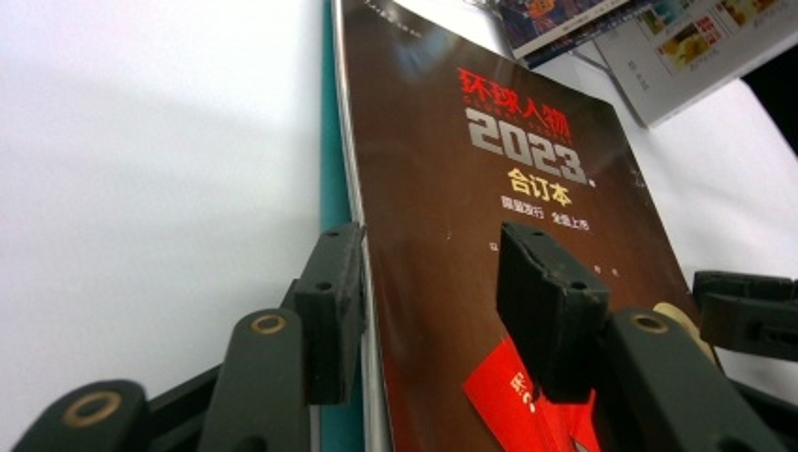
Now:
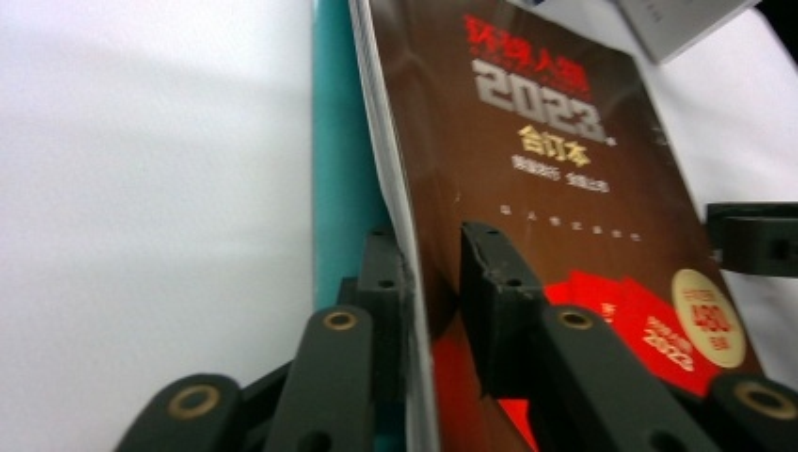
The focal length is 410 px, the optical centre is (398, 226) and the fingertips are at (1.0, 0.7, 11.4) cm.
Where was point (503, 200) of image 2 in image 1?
[491, 238]
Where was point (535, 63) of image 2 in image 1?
[522, 110]
